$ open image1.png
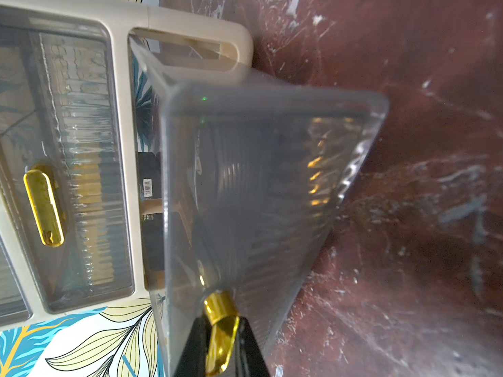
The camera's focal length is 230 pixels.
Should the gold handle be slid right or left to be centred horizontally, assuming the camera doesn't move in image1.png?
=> Right
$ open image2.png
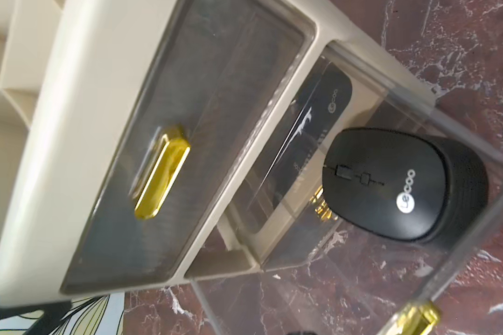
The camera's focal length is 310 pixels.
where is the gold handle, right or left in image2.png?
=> Left
